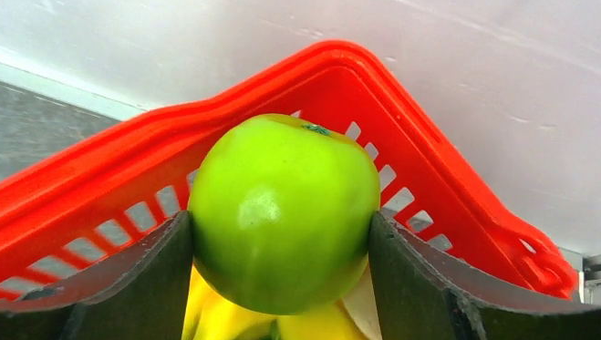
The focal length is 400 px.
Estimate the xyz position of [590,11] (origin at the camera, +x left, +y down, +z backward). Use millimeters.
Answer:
(-152, -83, -212)

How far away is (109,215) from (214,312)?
0.228 ft

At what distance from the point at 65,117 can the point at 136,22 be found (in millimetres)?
163

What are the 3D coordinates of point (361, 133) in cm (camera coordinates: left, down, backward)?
(-3.4, -2.0, -22.0)

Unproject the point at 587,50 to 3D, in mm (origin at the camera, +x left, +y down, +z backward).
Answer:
(-166, -69, -233)

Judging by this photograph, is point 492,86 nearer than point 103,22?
Yes

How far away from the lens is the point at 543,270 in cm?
17.5

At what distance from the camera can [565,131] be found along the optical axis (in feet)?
0.970

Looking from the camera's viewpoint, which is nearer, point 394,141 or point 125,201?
point 125,201

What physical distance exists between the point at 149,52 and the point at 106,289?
1.024ft

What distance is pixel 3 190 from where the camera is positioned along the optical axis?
0.472 ft

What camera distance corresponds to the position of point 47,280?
18.1 cm

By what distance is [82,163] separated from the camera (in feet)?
0.504

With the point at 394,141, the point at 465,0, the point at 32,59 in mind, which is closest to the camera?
the point at 394,141

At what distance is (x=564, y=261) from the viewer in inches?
6.70

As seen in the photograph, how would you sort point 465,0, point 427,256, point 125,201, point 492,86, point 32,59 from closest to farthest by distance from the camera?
1. point 427,256
2. point 125,201
3. point 465,0
4. point 492,86
5. point 32,59

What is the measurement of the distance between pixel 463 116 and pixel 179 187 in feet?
0.737

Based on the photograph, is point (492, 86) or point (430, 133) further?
point (492, 86)

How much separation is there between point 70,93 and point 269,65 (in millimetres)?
248

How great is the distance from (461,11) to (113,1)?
24.9 cm

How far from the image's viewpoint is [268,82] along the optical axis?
0.608ft

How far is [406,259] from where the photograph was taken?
0.100m

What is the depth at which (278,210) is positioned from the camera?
129 mm
